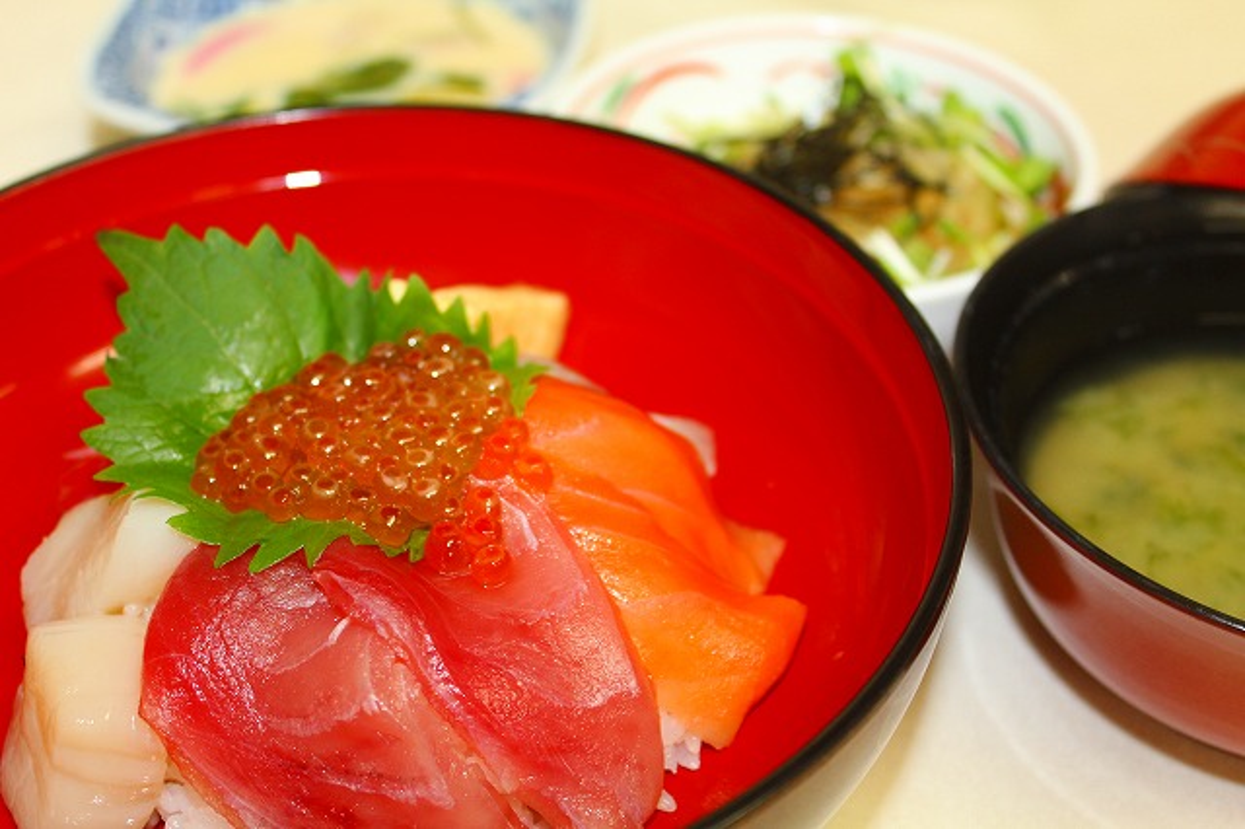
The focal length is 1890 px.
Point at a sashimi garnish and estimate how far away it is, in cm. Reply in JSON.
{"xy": [251, 353], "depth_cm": 30.5}
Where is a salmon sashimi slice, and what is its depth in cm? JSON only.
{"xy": [660, 567], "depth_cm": 27.4}
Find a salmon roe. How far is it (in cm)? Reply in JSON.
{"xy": [382, 448], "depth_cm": 27.4}
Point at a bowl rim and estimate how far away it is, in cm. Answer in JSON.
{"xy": [854, 28], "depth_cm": 44.1}
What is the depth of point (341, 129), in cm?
33.2
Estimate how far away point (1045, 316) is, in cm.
32.1
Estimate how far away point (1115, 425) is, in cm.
31.8
